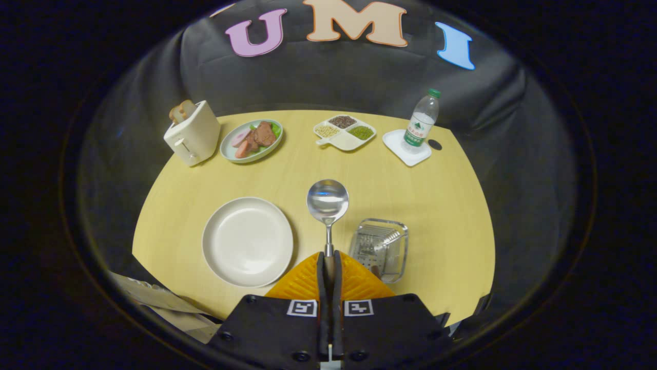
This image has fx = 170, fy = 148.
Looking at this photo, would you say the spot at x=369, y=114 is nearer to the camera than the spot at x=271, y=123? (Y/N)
N
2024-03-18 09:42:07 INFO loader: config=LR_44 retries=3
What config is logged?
LR_44
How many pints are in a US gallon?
There are eight pints in a US gallon.
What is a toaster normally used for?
Toasting bread
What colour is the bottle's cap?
Green
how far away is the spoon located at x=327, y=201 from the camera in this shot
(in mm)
179 millimeters
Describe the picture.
A gripper holds a metal spoon over a light wooden table with a round plate, a toaster, dishes of food and a water bottle, with colourful letters on a dark backdrop behind.
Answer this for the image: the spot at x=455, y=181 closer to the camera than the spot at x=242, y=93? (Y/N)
Y
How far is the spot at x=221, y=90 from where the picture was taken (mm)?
542 millimeters
